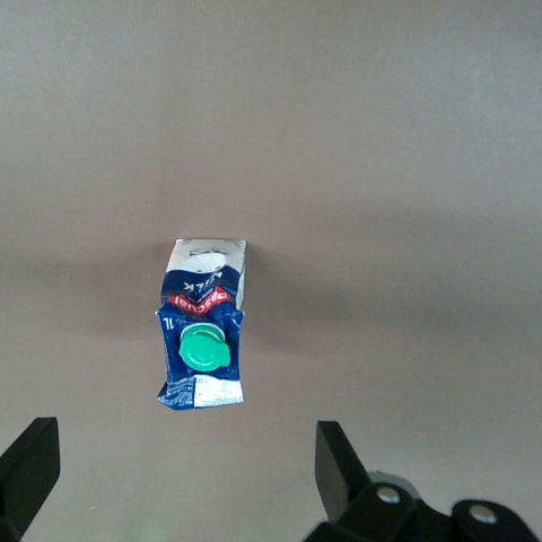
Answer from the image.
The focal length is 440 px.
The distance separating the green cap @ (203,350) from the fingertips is 13.0 cm.
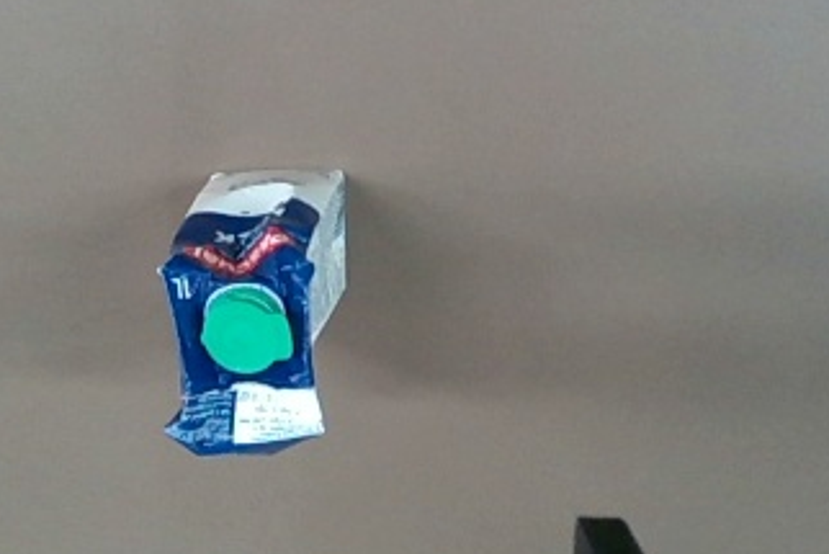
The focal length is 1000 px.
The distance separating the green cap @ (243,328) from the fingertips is 21.3 cm.
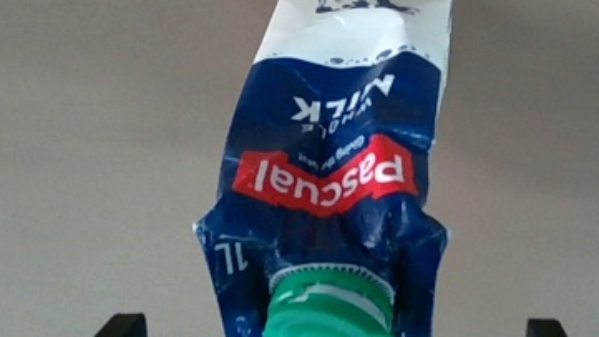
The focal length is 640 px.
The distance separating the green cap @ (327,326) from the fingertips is 2.2 cm.
